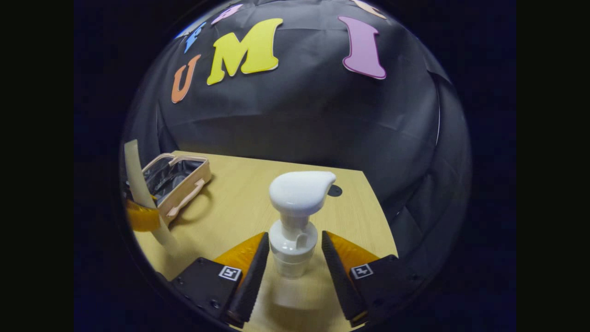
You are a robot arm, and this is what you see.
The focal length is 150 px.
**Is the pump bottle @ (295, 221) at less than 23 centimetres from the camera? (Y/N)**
Y

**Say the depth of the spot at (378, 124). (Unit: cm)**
It's about 47.7 centimetres away.

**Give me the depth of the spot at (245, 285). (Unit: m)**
I'd say 0.063 metres.

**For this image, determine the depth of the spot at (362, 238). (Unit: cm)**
Depth: 27.8 centimetres.

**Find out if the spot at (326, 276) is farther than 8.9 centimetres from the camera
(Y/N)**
Y

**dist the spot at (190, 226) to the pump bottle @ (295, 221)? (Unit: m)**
0.311 metres

